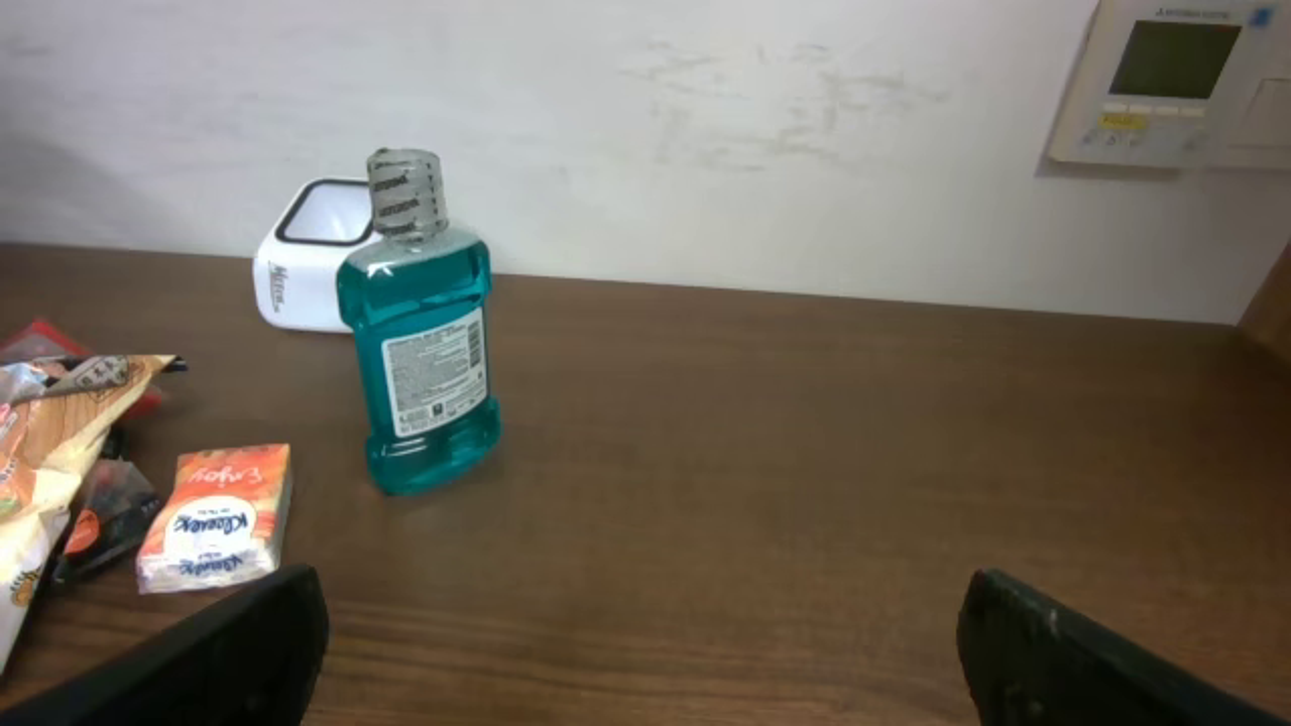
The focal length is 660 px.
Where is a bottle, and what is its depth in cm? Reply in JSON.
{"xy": [414, 281], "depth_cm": 30.5}
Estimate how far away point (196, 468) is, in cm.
31.4
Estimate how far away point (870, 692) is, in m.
0.268
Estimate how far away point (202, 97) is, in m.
0.569
